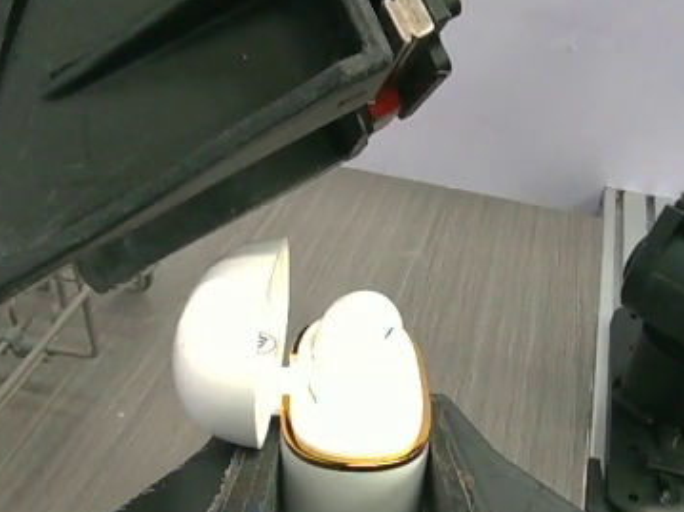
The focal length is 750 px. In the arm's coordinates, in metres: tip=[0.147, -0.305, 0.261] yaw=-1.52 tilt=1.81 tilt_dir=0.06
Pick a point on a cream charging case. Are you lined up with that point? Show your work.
Cream charging case: pixel (353, 402)
Going straight down, the gripper lands at: (352, 407)
Gap right in the image: about 0.000 m
Gap up in the image: about -0.029 m
Image right, in the arm's axes = (cos(yaw), sin(yaw)) = (cos(-1.52), sin(-1.52)) = (0.051, -0.999)
Image up, in the arm's axes = (-sin(yaw), cos(yaw)) = (0.999, 0.051)
Move = gap right * image right + gap up * image up = 0.000 * (0.051, -0.999) + (-0.029) * (0.999, 0.051) = (-0.029, -0.001) m
New position = tip + move = (0.147, -0.305) + (-0.029, -0.001) = (0.118, -0.306) m
Distance to move = sqrt((-0.029)^2 + (-0.001)^2) = 0.029 m
Lined up (within 0.02 m)? 0.029 >= 0.02, so no
